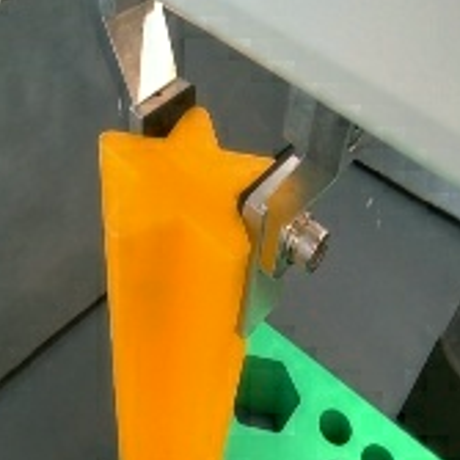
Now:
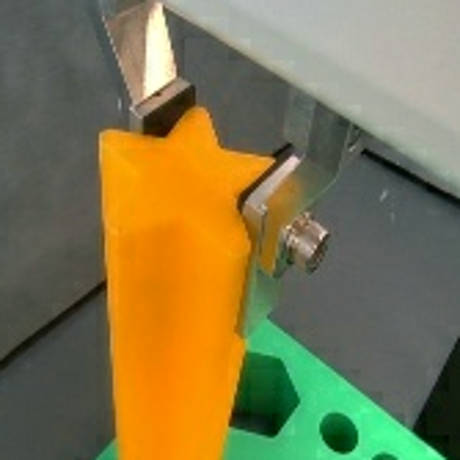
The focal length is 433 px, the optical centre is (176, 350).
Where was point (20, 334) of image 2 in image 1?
[41, 335]
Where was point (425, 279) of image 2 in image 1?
[408, 284]
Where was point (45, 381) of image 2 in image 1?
[66, 379]
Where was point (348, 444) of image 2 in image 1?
[343, 437]
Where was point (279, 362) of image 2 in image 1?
[279, 363]
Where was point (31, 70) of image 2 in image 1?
[50, 87]
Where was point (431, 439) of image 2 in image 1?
[414, 432]
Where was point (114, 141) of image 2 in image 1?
moved
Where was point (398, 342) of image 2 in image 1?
[384, 343]
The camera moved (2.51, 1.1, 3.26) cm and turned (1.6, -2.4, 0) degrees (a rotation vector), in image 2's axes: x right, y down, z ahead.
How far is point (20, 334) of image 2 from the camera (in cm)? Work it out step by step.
Same point in image 1: (41, 335)
Lens distortion: small
Without the rotation = (41, 335) rotated by (-1.6, 2.4, 0) degrees = (61, 347)
Parallax in x = 61 - 20 = 41 px
Pixels from centre = 61 - 176 = -115 px
Depth = (focal length · move right - pixels from centre · move ahead) / parallax = (433 · 2.51 - (-115) · 3.26) / 41 = (1086.83 - (-374.9)) / 41 = 1461.73 / 41 = 35.7 cm
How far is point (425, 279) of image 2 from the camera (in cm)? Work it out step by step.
Same point in image 1: (408, 284)
Lens distortion: small, but non-square pixels can throw off triangulation
Depth ≈ 39.2 cm
